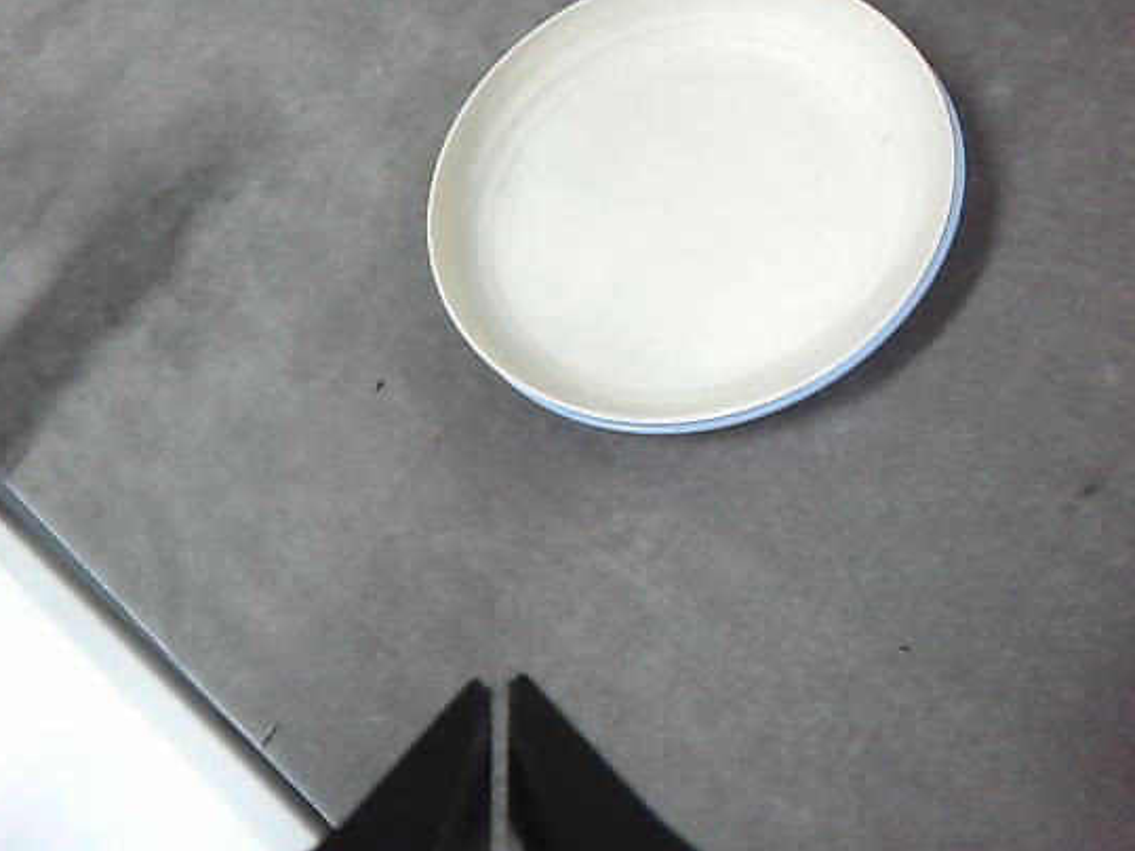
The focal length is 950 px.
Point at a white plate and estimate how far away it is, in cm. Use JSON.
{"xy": [700, 188], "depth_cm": 39.7}
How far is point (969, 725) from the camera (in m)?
0.301
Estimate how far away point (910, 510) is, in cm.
32.9
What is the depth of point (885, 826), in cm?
30.1
